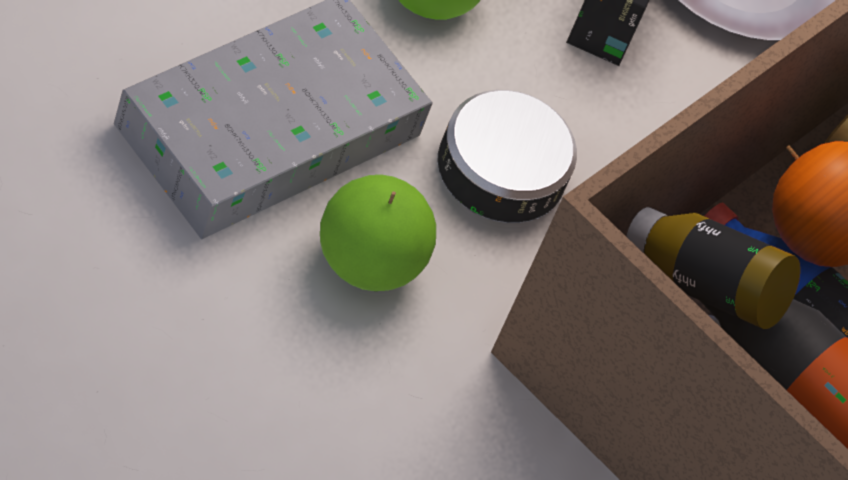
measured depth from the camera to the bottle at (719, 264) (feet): 6
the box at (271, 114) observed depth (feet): 7
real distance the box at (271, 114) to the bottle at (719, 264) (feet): 1
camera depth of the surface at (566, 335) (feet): 6
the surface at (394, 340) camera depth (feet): 7
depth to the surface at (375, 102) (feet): 7
